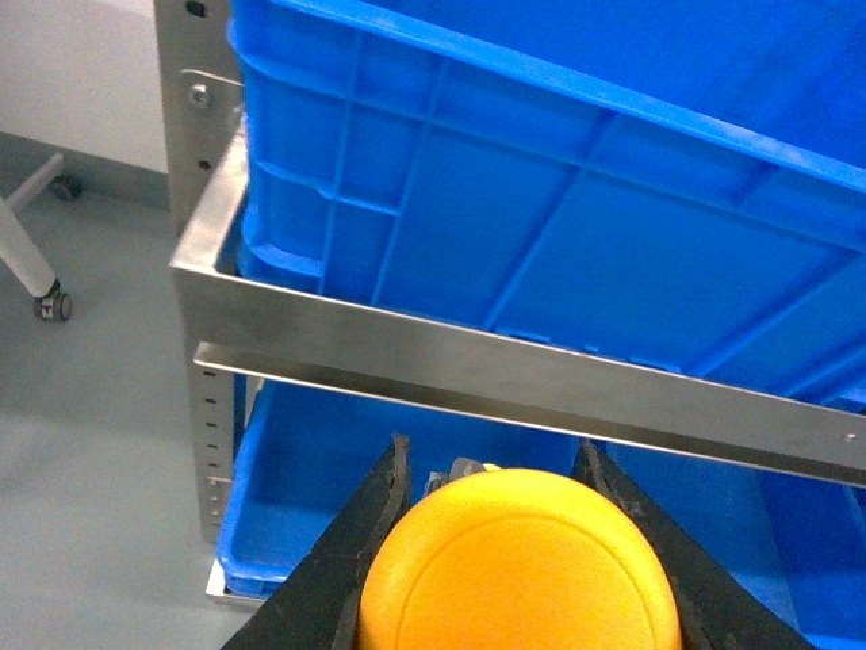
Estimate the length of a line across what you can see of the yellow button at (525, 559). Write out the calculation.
Physical span: about 3.5 cm
Opposite edges: (376, 559), (656, 559)
Span in pixels = 656 - 376 = 280 px
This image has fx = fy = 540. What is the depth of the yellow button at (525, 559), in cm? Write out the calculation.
Depth = focal length * physical span / span in pixels = 540 * 3.5 / 280 = 6.8 cm
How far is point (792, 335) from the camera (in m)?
0.299
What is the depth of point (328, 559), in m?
0.068
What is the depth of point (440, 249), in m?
0.255
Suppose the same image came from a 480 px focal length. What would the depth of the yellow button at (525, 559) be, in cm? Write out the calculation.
Depth = focal length * physical span / span in pixels = 480 * 3.5 / 280 = 6.0 cm
